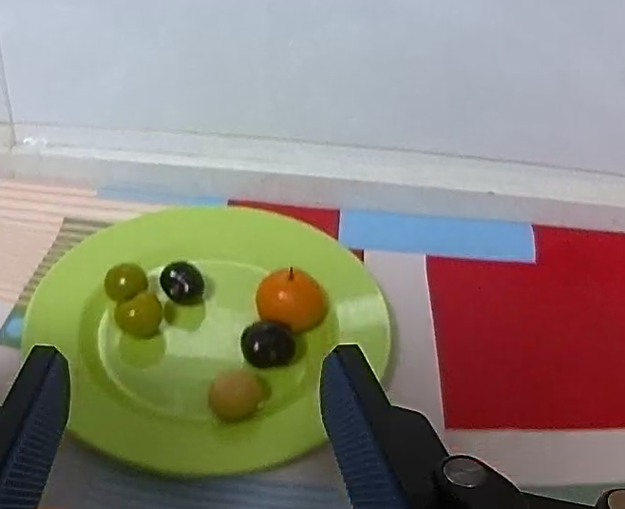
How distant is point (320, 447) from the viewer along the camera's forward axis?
302 mm

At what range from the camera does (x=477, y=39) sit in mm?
381

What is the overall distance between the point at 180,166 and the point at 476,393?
0.886 ft

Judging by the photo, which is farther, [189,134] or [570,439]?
[189,134]

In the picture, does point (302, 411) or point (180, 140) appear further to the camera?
point (180, 140)

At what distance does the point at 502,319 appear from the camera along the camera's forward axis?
389mm

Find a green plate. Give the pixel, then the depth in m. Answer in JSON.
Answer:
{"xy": [297, 421], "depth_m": 0.297}

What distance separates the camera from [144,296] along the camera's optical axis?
0.337 m

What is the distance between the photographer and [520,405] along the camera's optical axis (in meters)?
0.333

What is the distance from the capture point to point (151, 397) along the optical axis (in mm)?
310

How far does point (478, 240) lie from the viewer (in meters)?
0.441

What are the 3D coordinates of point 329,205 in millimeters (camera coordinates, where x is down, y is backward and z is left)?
(-38, -449, -13)

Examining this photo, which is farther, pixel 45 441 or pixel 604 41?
pixel 604 41

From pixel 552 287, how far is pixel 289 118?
0.772 feet

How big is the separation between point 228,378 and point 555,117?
1.009ft

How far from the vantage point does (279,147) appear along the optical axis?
44.0 centimetres

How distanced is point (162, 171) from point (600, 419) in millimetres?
362

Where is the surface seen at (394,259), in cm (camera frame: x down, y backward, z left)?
(0.4, -42.8, -6.1)
